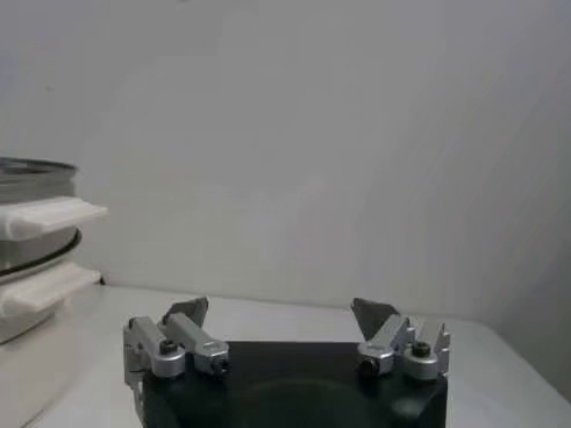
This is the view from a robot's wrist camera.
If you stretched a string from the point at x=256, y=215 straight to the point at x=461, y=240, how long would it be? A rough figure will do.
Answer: From the point at x=256, y=215 to the point at x=461, y=240 it is 313 mm.
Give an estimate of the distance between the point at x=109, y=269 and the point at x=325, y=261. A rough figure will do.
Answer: A string stretched from the point at x=109, y=269 to the point at x=325, y=261 would measure 370 mm.
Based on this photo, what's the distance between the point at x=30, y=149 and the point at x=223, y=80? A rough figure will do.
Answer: Between the point at x=30, y=149 and the point at x=223, y=80, the distance is 354 mm.
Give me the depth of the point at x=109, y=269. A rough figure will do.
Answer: The point at x=109, y=269 lies at roughly 643 mm from the camera.
